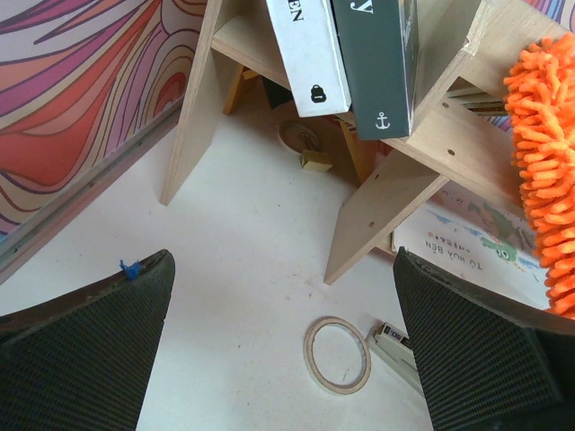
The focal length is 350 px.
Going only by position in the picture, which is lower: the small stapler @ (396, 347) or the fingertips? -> the small stapler @ (396, 347)
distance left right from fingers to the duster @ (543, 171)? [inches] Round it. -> right 8
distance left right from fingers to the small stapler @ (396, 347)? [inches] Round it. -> right 6
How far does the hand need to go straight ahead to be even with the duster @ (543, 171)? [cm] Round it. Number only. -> 13
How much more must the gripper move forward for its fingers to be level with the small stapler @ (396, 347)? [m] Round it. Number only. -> 0.08
